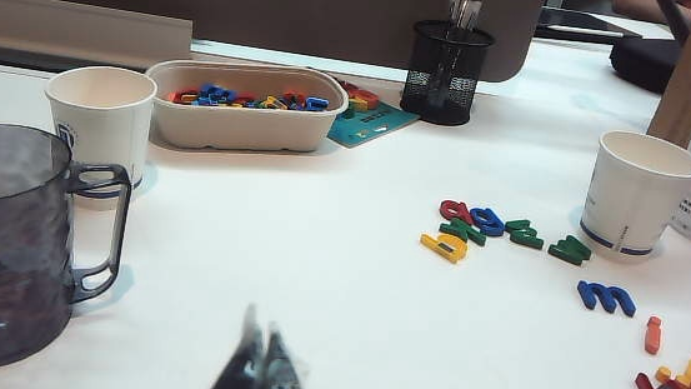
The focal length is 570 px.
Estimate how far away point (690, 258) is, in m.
0.464
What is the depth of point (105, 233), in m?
0.387
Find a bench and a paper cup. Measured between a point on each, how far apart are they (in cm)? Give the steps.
Bench: pixel (284, 244), depth ~ 40.3 cm
Paper cup: pixel (640, 191), depth ~ 41.3 cm
Offset across the image ~ 26.0 cm
Depth offset = 41.3 - 40.3 = 1.0 cm
Straight-line distance = sqrt(offset across the image**2 + depth offset**2) = sqrt(26.0**2 + 1.0**2) = 26.0 cm
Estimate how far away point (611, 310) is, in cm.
38.5
